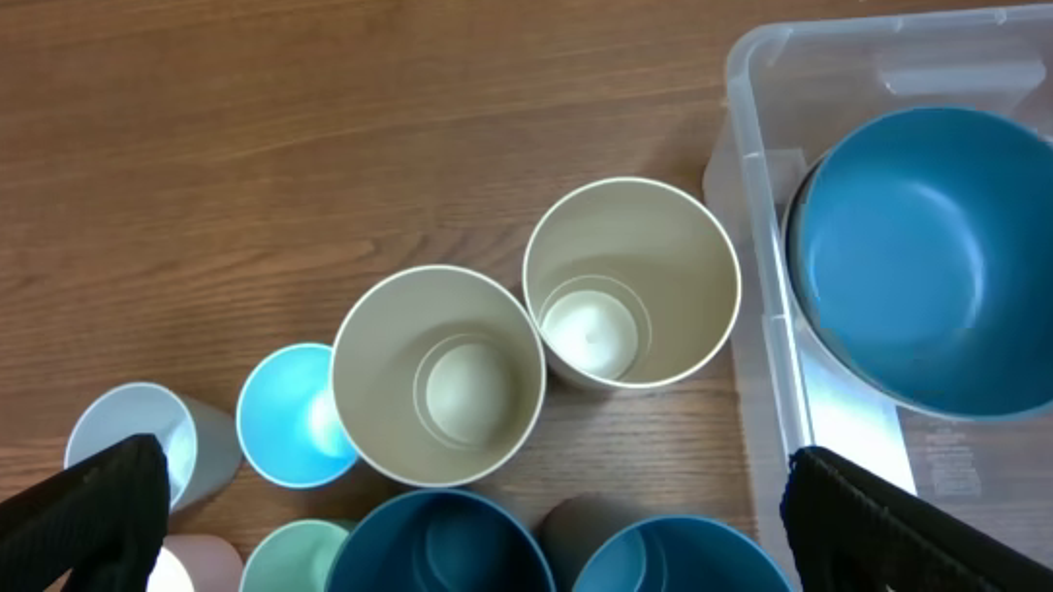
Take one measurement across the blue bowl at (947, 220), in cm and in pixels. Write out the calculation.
Real span: about 16.3 cm
Edge pixels: (943, 107), (943, 414)
Apparent span = 414 - 107 = 307 px
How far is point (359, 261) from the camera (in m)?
0.455
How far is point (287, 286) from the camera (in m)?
0.454
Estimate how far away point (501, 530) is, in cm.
36.0
